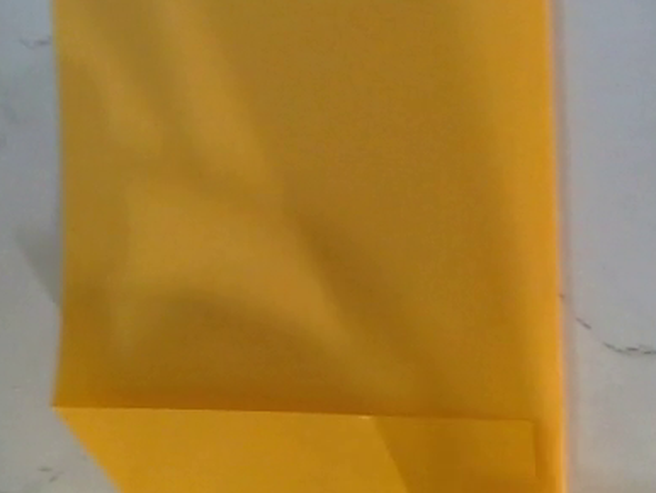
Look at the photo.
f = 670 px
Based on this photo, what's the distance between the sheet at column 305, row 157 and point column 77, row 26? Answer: A straight line from the sheet at column 305, row 157 to point column 77, row 26 would be 5.9 centimetres long.
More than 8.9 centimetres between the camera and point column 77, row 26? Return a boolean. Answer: true
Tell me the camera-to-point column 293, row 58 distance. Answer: From the viewpoint of this photo, point column 293, row 58 is 11.0 centimetres away.
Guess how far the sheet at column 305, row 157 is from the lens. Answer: The sheet at column 305, row 157 lies at roughly 10.9 centimetres from the camera.
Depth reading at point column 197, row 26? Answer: Point column 197, row 26 sits 12.0 centimetres from the camera.
